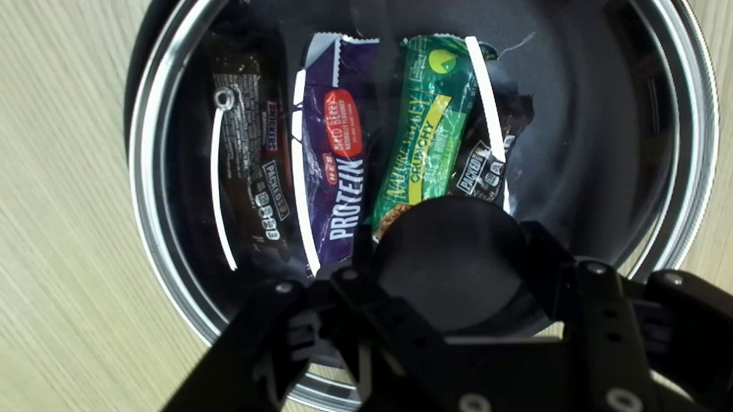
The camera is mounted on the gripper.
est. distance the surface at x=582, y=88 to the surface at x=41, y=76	31.7 cm.
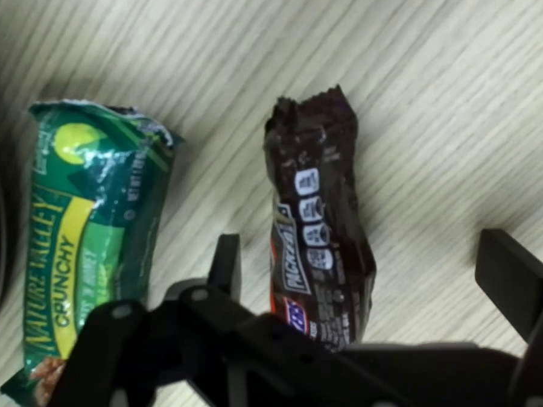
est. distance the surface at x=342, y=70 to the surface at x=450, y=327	11.2 cm.
